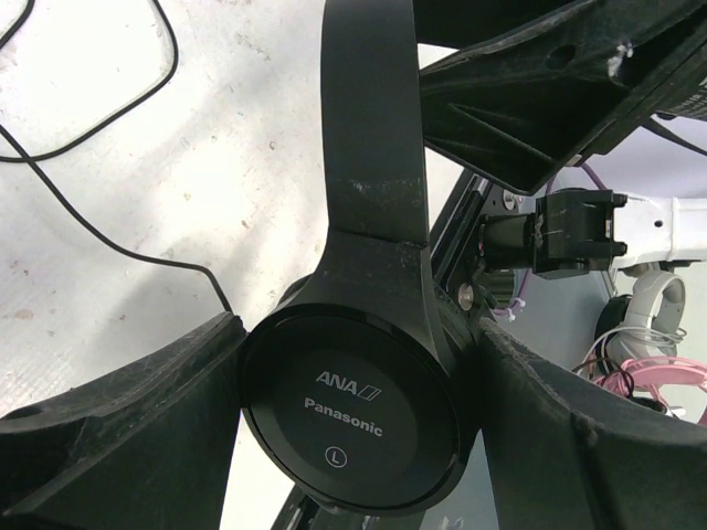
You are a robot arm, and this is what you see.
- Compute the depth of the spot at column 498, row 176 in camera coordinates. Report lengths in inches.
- About 7.8 in.
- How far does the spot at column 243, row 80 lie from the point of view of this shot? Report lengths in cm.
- About 33.0 cm.
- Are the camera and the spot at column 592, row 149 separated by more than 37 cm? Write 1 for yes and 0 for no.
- 0
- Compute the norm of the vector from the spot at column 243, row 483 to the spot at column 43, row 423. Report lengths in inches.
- About 11.0 in.
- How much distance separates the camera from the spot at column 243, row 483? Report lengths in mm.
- About 316 mm.
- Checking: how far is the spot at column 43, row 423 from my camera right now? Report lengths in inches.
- About 2.6 in.
